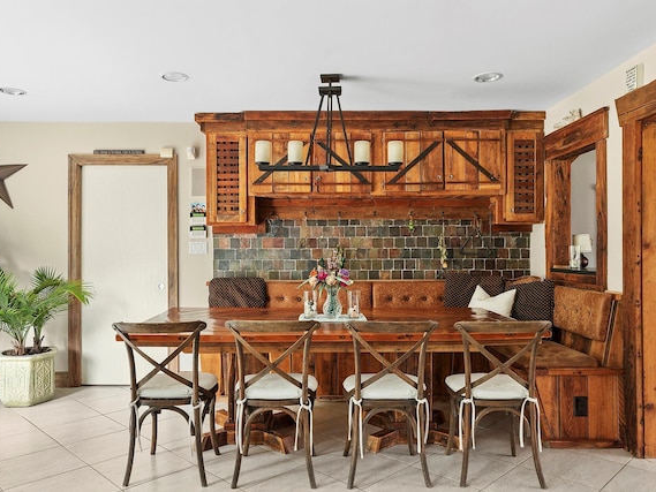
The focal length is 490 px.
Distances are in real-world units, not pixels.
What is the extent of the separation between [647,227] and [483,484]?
1783mm

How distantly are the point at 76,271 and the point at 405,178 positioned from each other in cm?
317

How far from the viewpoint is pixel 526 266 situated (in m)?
4.71

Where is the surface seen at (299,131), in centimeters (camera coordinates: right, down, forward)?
(-25, -101, 430)

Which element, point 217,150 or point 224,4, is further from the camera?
point 217,150

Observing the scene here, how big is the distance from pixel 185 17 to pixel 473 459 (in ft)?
9.72

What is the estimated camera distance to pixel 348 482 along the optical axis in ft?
8.33

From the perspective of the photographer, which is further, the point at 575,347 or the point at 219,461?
the point at 575,347

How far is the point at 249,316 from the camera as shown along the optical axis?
11.2ft

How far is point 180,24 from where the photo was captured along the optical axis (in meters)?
2.60

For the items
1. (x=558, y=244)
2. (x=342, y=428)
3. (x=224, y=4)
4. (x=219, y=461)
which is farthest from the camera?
(x=558, y=244)

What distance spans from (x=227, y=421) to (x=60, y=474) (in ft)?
3.18

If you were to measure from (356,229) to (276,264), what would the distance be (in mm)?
851

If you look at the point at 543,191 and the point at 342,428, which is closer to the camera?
the point at 342,428

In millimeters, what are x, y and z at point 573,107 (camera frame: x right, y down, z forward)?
(1910, -1076, 3777)

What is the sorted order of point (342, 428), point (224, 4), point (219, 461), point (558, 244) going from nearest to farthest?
point (224, 4), point (219, 461), point (342, 428), point (558, 244)

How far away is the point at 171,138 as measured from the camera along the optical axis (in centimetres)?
466

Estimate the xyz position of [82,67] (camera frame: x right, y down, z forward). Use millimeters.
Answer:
(-1613, -1174, 3224)

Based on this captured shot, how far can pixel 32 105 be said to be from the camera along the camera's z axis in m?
4.09

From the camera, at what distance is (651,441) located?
2.89m

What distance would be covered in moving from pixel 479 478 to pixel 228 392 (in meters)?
1.56

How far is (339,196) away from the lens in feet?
14.3

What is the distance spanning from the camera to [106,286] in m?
4.64
